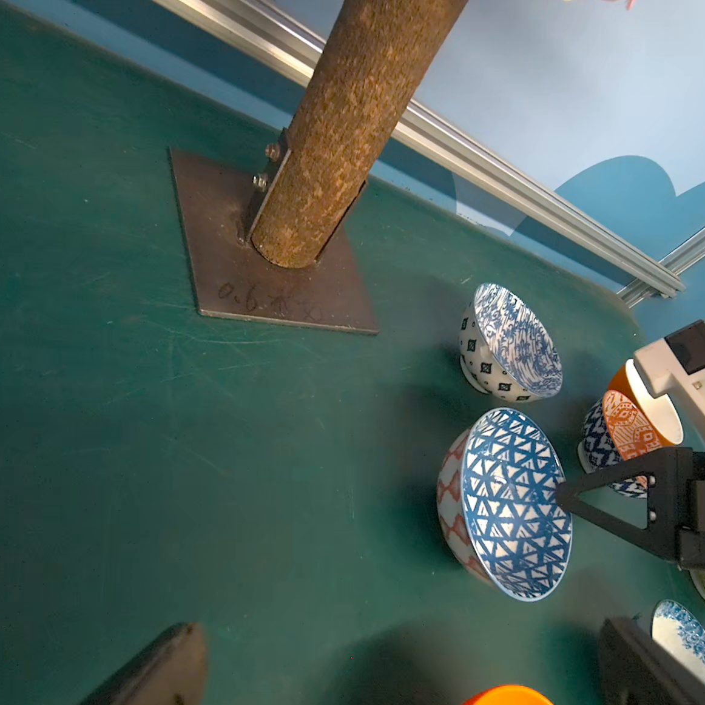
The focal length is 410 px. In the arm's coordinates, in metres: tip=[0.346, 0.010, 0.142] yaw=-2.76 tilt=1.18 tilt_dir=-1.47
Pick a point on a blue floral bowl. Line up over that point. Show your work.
Blue floral bowl: at (514, 343)
Spot straight below the gripper: (240, 663)
Gap right in the image ~ 0.207 m
Gap up in the image ~ 0.265 m
Image right, in the arm's axes = (cos(yaw), sin(yaw)) = (cos(-2.76), sin(-2.76)) = (-0.928, -0.372)
Image up, in the arm's axes = (-sin(yaw), cos(yaw)) = (0.372, -0.928)
Move = gap right * image right + gap up * image up = 0.207 * (-0.928, -0.372) + 0.265 * (0.372, -0.928) = (-0.094, -0.323) m
Goal = tip + move = (0.346, 0.010) + (-0.094, -0.323) = (0.252, -0.313) m
Distance to move = sqrt((-0.094)**2 + (-0.323)**2) = 0.336 m
Lined up before the move (within 0.02 m)? 0.336 >= 0.02, so no
